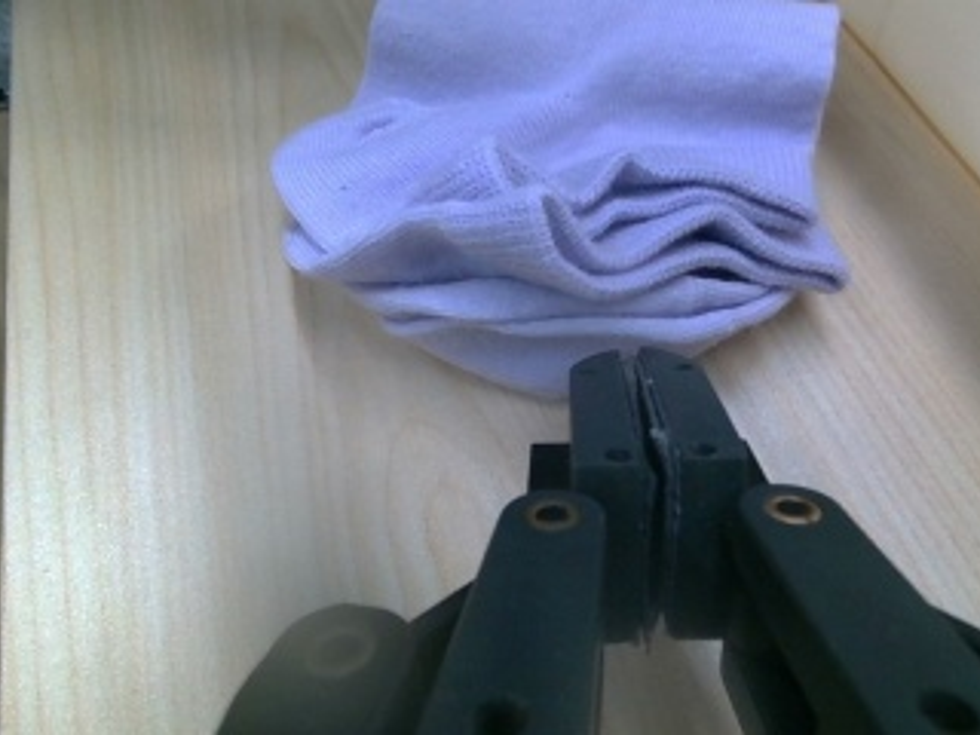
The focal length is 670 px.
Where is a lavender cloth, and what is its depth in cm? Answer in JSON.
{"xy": [546, 194], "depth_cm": 8.6}
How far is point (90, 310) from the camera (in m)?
0.136
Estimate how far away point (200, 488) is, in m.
0.117
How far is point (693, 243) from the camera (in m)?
0.115
